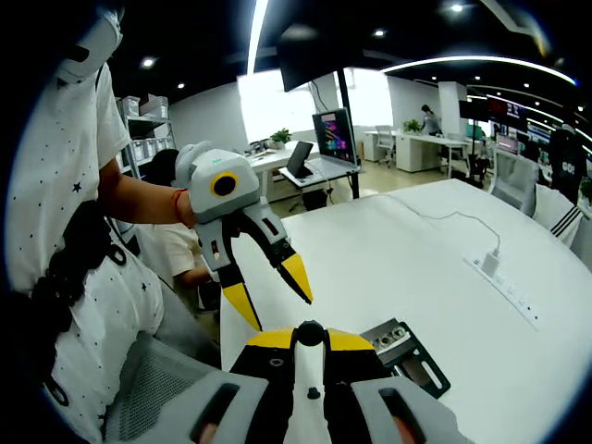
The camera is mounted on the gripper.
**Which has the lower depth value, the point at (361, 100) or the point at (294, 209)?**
the point at (294, 209)

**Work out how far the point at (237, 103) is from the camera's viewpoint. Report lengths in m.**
3.22 metres

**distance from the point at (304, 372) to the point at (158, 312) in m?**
0.24 metres

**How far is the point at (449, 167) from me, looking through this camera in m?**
2.67 metres

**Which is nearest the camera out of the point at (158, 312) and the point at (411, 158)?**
the point at (158, 312)

